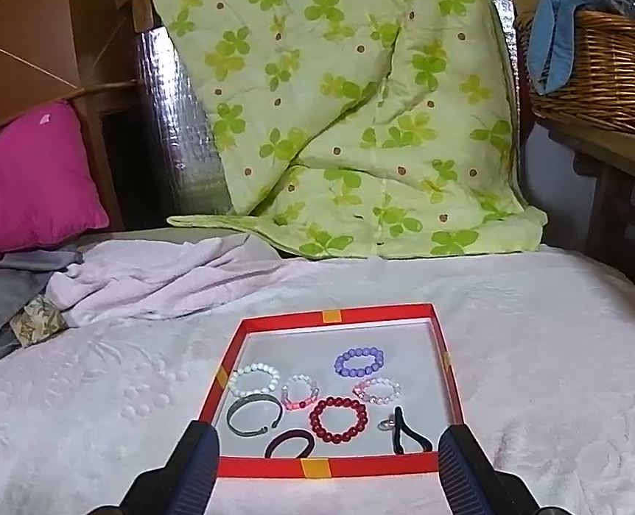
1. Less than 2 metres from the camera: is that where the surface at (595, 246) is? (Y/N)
Y
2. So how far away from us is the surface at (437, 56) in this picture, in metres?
0.988 metres
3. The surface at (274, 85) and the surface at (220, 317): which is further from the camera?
the surface at (274, 85)
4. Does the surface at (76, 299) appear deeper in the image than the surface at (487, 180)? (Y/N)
N
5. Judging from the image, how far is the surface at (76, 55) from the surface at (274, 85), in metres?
0.517 metres
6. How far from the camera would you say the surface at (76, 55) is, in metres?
0.947 metres
